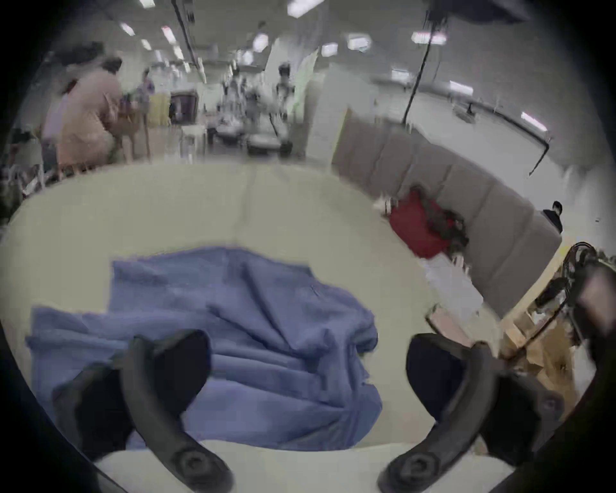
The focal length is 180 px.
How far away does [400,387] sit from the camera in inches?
7.31

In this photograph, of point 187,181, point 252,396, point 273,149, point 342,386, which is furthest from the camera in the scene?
point 273,149

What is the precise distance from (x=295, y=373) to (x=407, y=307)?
0.255m

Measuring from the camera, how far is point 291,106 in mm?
2349

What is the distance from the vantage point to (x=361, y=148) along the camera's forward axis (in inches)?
30.24

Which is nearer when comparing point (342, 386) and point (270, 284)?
point (342, 386)

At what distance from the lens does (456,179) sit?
1.475ft

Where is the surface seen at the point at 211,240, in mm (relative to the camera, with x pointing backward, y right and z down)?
(-304, -176, -13)

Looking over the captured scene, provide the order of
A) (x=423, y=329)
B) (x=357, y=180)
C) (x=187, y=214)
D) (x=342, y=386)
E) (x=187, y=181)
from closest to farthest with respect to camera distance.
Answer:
(x=342, y=386), (x=423, y=329), (x=187, y=214), (x=187, y=181), (x=357, y=180)

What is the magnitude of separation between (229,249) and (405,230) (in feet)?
1.659

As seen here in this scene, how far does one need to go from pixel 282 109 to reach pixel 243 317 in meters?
2.868

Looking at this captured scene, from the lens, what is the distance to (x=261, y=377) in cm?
16.4

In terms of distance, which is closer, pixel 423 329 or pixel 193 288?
pixel 193 288

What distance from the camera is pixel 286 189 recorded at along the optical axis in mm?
577

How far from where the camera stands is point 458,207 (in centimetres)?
46.3

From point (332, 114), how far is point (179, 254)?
10.029 ft

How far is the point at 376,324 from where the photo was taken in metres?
0.268

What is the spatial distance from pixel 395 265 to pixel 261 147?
2532mm

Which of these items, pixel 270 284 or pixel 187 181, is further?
pixel 187 181

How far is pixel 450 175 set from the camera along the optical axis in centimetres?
46.4

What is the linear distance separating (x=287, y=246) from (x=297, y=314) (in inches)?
6.37

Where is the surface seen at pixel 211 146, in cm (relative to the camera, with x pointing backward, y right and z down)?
(-263.1, -171.0, -177.7)

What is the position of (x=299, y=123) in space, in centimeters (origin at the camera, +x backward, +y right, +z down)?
(-274.5, -15.4, -218.8)
